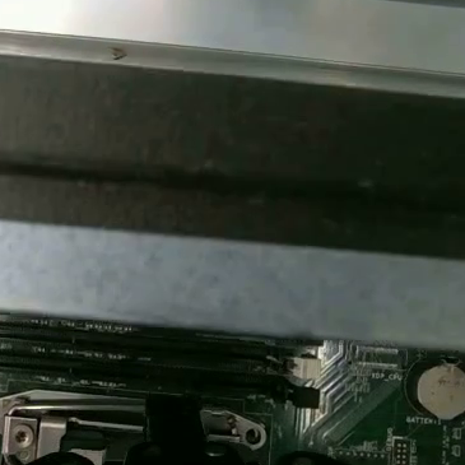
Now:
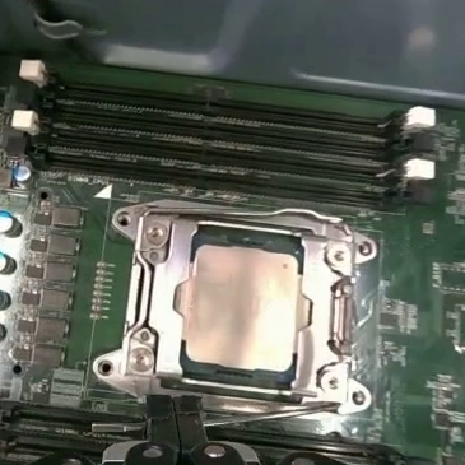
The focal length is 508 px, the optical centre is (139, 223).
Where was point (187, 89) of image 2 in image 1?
hidden
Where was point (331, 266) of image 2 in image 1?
hidden
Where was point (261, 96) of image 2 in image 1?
hidden
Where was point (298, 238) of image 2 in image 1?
hidden
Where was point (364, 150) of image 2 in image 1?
hidden
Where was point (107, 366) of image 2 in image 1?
out of view
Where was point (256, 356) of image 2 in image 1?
out of view
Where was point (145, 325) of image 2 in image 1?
out of view
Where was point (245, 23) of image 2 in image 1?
hidden
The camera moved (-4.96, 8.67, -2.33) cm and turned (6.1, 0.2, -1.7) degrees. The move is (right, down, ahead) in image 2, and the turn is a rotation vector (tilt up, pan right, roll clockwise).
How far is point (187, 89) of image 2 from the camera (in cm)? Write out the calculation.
Same point in image 1: hidden, so can't triangulate
Estimated depth ≈ 20.4 cm
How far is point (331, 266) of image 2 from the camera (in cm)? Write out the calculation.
Same point in image 1: hidden, so can't triangulate
Estimated depth ≈ 18.9 cm
